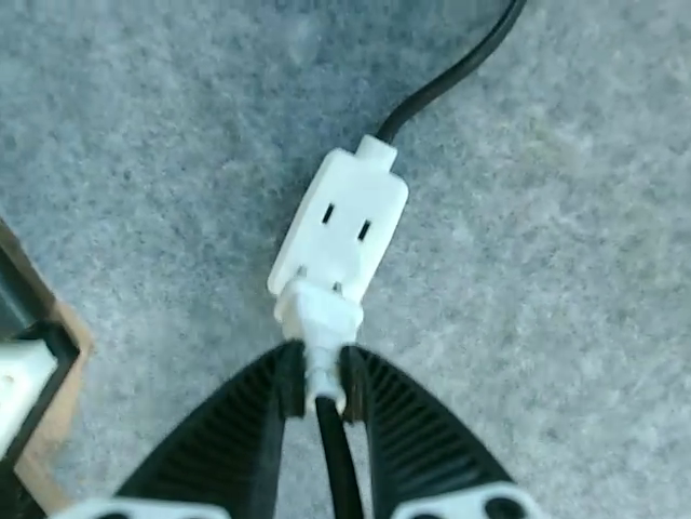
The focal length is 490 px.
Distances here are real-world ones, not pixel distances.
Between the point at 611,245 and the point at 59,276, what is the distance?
7.58 inches

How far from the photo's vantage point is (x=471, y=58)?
6.03 inches

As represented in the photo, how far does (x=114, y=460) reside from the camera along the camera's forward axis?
190mm

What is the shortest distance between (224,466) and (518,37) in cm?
14.6

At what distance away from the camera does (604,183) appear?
0.167 meters

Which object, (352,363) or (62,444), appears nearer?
(352,363)

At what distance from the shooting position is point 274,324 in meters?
0.177

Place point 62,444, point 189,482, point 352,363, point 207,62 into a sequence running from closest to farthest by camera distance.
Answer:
point 189,482, point 352,363, point 207,62, point 62,444

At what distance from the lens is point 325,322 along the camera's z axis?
0.441ft

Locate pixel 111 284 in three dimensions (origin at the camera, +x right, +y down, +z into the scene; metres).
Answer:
(-0.085, 0.008, 0.169)

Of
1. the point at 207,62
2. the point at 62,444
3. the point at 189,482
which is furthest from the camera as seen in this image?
the point at 62,444

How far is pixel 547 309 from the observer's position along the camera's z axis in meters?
0.180

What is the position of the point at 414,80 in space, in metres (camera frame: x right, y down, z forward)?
(0.018, -0.057, 0.156)

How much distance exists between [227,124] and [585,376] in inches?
6.29

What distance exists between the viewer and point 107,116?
0.155m

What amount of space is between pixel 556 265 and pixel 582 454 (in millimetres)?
82

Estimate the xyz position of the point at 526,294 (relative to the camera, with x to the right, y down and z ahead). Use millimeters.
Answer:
(62, 12, 177)

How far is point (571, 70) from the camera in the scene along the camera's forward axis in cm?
15.7

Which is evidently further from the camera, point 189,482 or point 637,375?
point 637,375

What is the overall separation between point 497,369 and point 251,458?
0.121 m

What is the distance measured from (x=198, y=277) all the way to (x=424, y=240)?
0.264ft

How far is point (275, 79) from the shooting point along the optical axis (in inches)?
6.07

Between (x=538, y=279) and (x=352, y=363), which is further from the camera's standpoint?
(x=538, y=279)
